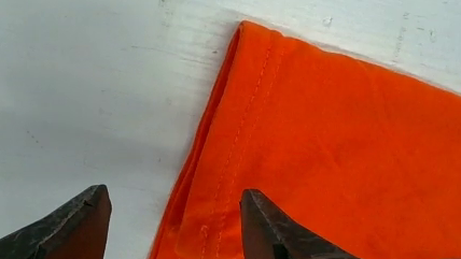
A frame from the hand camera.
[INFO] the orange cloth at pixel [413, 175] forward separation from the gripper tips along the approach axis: 4.0 cm
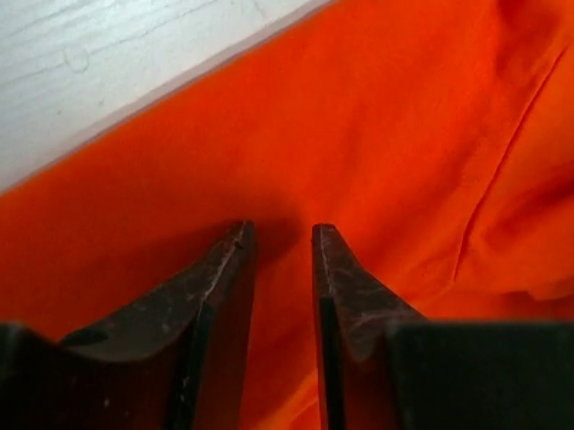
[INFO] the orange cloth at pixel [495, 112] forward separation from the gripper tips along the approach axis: 5.2 cm
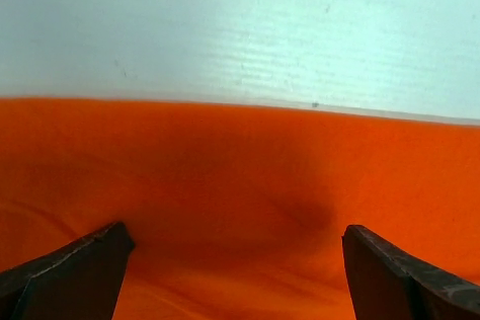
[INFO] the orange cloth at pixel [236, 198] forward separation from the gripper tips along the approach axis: 1.2 cm
